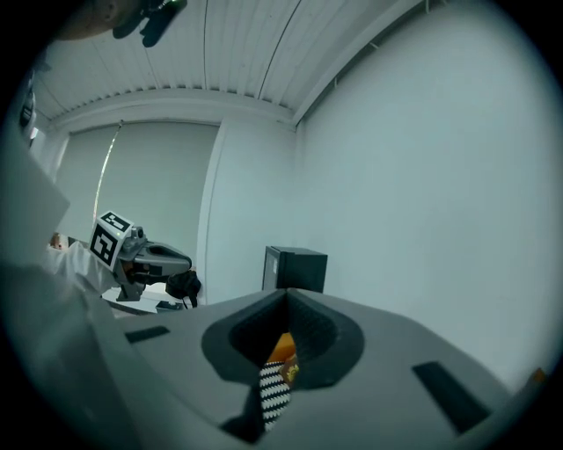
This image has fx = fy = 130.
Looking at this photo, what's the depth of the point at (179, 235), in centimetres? Around 123.7 cm
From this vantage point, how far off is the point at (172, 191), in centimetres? Around 122.0 cm
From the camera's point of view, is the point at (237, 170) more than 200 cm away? No
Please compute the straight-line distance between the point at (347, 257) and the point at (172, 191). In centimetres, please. Around 181.1 cm
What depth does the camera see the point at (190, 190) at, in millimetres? Around 1292 mm
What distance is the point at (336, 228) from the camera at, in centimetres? Around 91.1 cm
